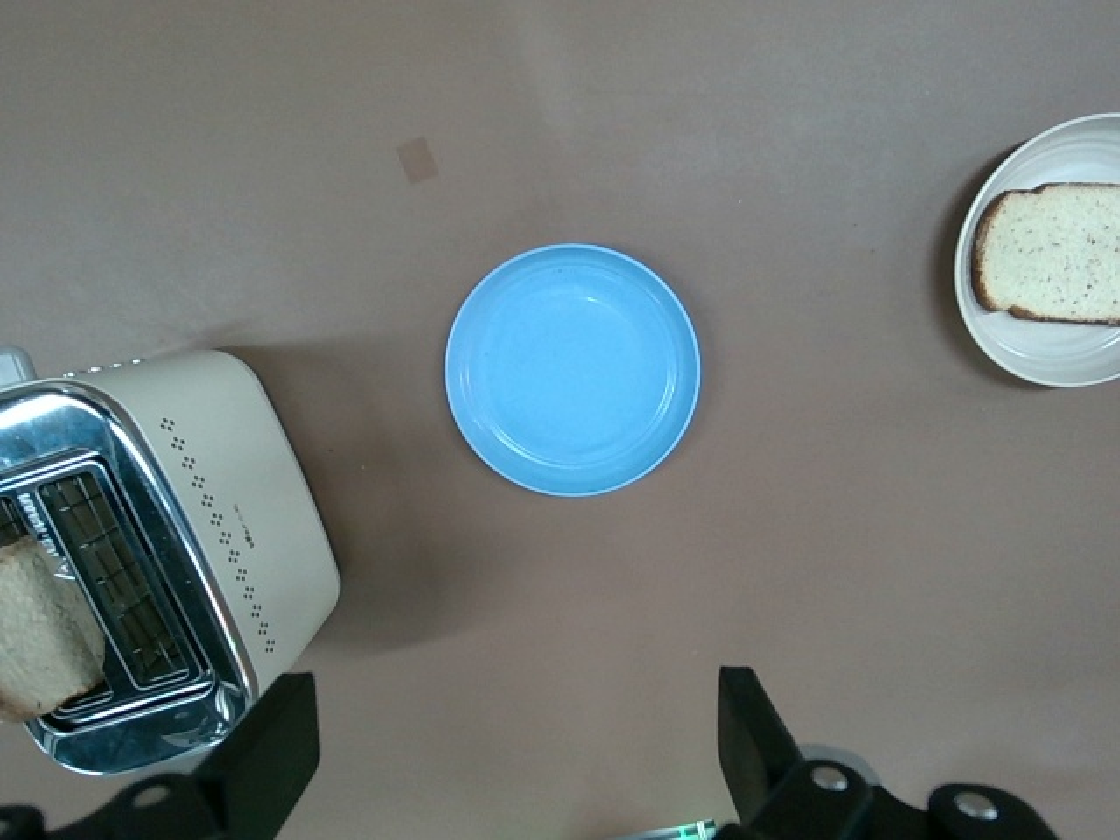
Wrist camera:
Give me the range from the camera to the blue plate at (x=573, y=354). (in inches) 21.2
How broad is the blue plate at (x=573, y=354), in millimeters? 200
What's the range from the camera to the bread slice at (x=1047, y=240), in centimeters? 50.9
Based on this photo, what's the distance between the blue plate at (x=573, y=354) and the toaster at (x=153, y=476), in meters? 0.300
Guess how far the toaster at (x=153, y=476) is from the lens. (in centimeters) 38.9
